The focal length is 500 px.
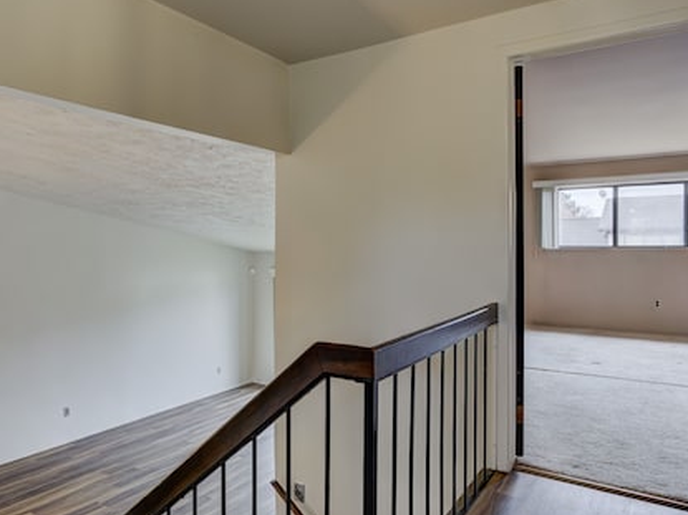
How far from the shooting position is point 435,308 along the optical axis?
2.76 metres

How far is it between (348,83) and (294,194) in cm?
77

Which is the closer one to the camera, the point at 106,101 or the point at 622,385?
the point at 106,101

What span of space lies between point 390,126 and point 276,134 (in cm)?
76

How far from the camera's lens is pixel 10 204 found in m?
5.86

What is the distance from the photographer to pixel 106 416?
697cm

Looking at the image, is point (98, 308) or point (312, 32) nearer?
point (312, 32)

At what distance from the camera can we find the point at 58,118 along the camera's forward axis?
10.9ft

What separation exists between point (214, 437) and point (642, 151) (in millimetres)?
6824

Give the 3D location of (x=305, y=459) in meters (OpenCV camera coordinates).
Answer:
(-0.26, 1.32, 3.25)

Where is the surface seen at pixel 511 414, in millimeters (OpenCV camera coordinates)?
(838, 793, 2570)

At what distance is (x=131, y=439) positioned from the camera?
267 inches

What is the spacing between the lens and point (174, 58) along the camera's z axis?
2.51 m

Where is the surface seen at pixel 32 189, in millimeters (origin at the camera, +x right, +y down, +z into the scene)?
(-3657, -799, 5646)

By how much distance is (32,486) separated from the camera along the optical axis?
17.7 ft

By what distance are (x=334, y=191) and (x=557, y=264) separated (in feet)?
18.5

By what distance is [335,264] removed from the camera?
310cm

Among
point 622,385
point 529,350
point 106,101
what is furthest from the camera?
point 529,350

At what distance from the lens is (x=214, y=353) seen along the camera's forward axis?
8.79 meters

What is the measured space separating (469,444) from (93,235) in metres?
5.96

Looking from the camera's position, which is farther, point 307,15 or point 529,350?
point 529,350

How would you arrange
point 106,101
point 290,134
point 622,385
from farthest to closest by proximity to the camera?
point 622,385 > point 290,134 > point 106,101

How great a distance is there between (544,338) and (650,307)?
158 centimetres
